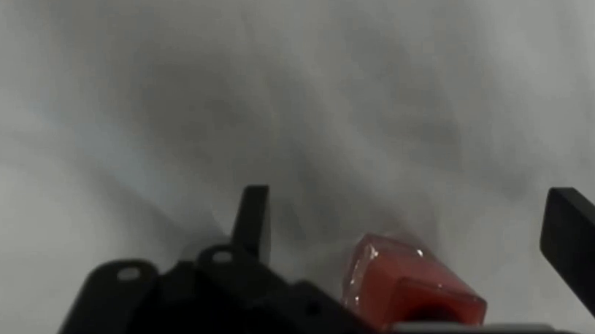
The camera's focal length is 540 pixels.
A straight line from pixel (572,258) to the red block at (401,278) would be 1.8 inches long.
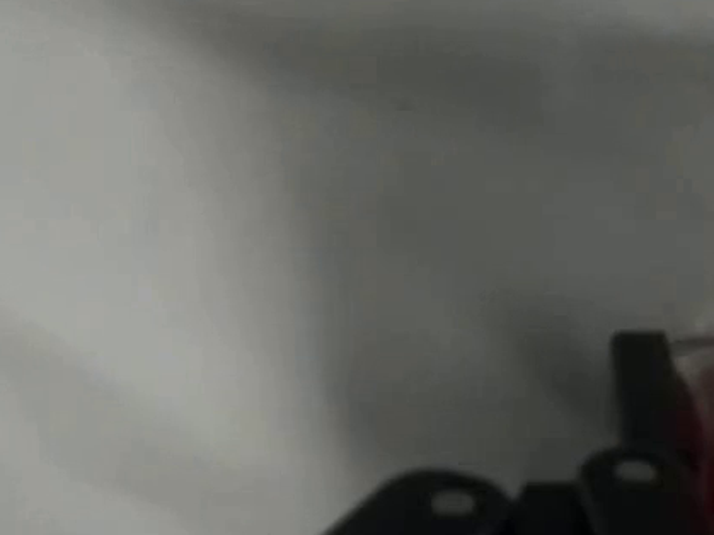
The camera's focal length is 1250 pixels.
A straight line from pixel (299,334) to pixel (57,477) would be 1.6 inches long.
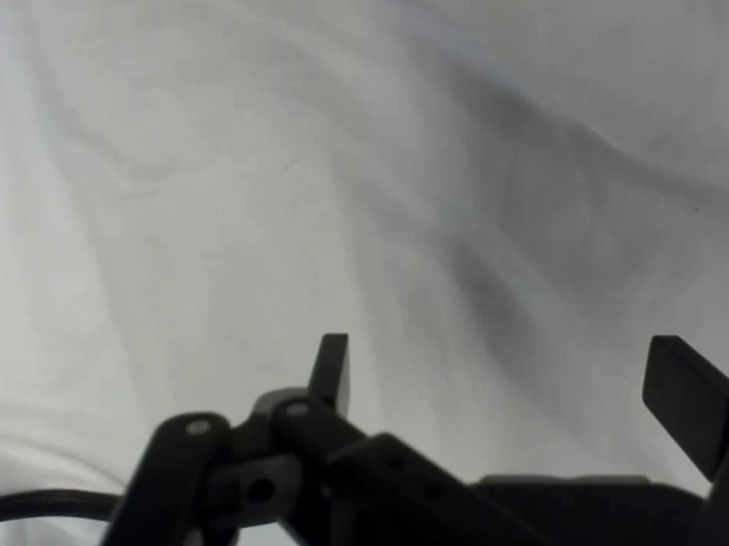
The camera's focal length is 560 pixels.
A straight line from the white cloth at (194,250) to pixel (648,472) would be 8.3 inches long.
